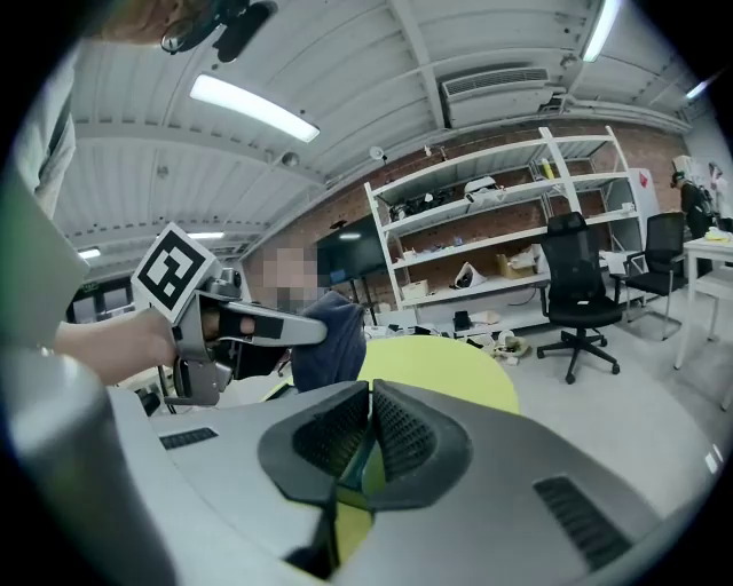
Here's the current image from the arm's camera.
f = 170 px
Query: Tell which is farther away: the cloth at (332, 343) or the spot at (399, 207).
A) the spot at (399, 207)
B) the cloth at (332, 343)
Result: A
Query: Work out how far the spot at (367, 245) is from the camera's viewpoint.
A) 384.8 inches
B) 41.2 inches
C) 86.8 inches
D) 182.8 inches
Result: C
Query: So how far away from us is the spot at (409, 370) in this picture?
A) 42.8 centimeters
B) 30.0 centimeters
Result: A
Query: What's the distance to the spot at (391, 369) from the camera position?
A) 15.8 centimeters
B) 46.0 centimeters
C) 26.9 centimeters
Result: B
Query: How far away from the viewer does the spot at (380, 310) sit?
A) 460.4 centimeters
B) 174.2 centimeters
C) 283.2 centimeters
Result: C
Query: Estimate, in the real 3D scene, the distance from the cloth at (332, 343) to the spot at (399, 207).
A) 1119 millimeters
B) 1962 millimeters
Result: B
